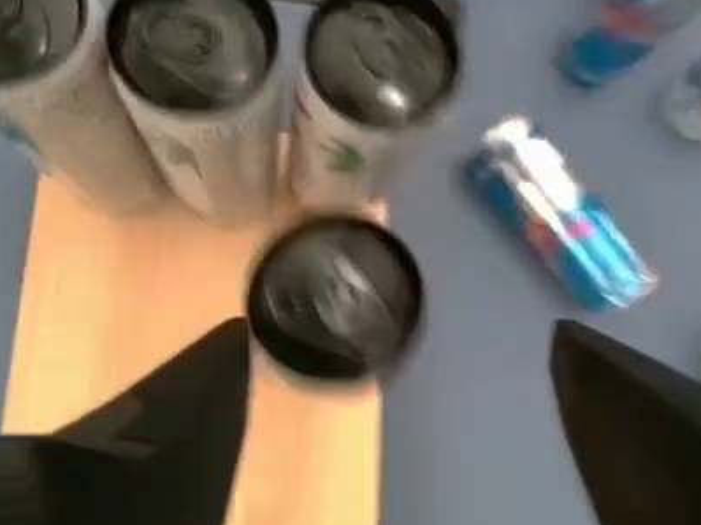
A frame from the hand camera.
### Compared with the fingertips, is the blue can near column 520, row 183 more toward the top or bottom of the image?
top

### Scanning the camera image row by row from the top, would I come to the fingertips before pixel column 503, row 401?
yes

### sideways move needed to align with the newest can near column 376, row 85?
0.5 cm left

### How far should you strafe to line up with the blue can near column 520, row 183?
9.0 cm right

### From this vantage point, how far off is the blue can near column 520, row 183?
roughly 35.1 cm

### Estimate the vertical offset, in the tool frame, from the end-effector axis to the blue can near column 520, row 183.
3.0 cm down

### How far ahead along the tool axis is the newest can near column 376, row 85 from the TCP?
roughly 8.8 cm

